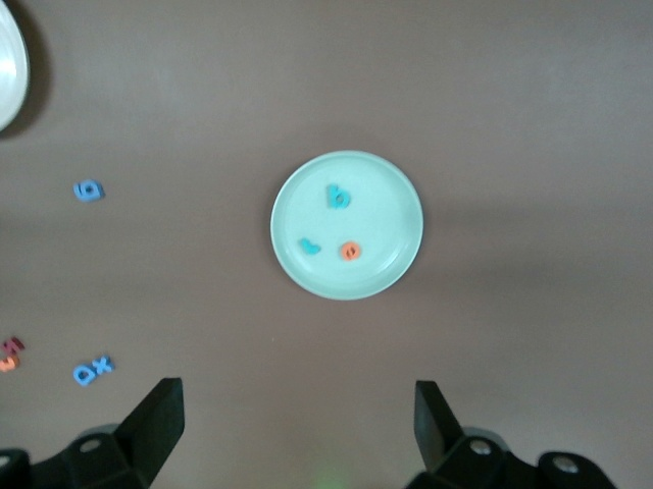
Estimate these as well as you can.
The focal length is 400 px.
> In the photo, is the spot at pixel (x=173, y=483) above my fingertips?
no
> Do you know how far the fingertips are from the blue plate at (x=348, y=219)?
15.1 in
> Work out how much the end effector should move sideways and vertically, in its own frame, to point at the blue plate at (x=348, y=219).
1.6 in right, 2.1 in up
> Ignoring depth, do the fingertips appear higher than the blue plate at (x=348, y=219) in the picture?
no
